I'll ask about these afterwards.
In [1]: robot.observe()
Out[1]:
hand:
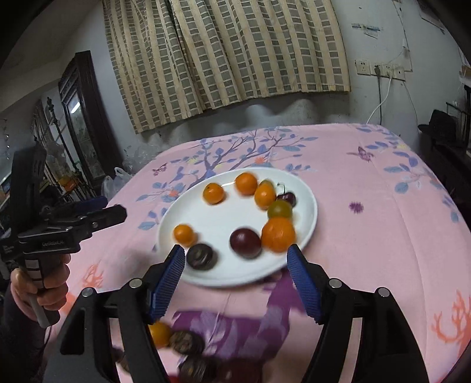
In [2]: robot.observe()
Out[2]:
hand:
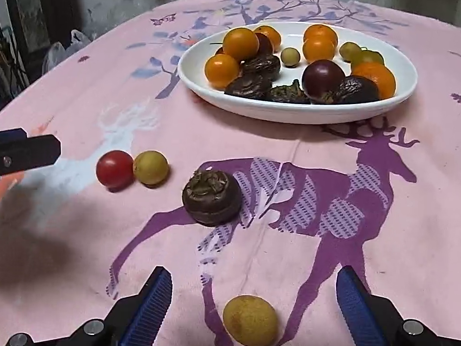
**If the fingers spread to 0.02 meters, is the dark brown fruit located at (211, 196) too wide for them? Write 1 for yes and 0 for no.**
1

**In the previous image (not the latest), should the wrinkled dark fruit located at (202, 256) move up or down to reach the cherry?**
up

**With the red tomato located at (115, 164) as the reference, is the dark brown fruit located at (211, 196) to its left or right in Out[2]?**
right

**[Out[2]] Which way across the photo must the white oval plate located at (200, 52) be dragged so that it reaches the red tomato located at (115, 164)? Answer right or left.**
left

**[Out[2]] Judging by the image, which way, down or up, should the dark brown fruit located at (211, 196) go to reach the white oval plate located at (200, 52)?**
up

